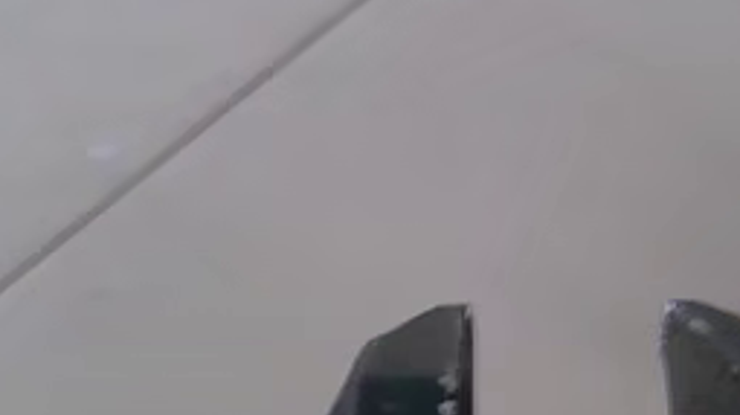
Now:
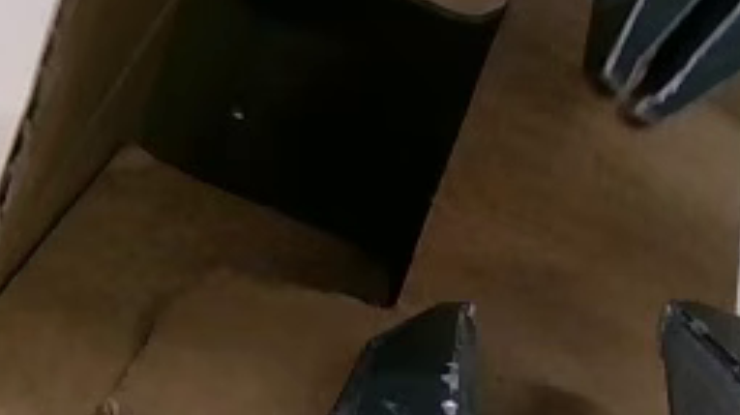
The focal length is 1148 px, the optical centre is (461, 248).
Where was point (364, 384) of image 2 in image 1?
on the gripper
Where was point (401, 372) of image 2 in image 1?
on the gripper
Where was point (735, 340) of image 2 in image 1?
on the gripper
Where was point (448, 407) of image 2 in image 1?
on the gripper
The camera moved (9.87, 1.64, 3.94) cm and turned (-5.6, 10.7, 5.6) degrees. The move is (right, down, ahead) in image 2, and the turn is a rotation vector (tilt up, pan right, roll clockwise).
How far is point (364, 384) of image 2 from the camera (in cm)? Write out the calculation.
Match in image 1: it moves with the camera, so can't triangulate
Depth by eye ≈ 7.9 cm
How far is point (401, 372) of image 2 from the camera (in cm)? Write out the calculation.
Match in image 1: it moves with the camera, so can't triangulate
Depth by eye ≈ 8.1 cm
